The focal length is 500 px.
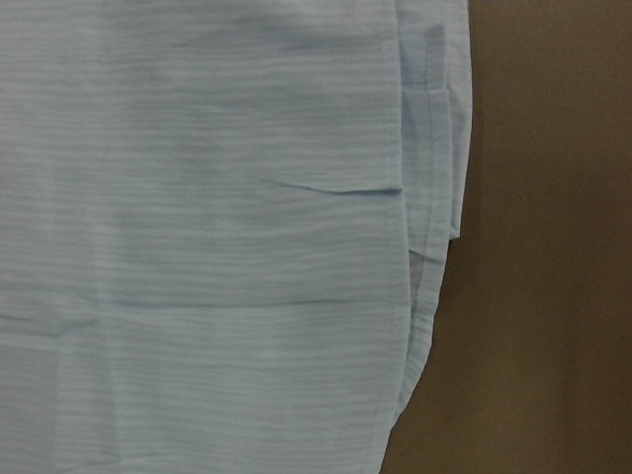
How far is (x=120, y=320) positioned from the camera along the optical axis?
25.1 centimetres

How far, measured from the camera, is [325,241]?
23.7 cm

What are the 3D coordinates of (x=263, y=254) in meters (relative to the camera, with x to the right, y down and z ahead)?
(-0.025, 0.008, 0.241)

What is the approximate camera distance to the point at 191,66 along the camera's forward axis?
24.8 centimetres

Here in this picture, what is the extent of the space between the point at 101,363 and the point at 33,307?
0.05 meters

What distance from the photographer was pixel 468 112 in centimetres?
23.0

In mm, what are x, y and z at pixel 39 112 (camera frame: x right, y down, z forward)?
(-146, -66, 260)

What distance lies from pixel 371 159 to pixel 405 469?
146 mm

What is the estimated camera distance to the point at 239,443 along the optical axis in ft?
0.79

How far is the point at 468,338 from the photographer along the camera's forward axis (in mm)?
232

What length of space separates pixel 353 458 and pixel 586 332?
0.397 ft

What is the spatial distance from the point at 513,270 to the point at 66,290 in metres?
0.22

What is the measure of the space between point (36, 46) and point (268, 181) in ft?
0.48

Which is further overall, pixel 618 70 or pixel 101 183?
pixel 101 183

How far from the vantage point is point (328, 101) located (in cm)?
23.9

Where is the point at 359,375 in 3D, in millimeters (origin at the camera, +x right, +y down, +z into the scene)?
(21, 65, 235)

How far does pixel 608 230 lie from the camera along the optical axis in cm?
22.3

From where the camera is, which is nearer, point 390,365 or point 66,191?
point 390,365

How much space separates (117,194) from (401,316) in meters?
0.15

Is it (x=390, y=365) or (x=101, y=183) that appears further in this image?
(x=101, y=183)

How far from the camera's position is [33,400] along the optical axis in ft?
0.84
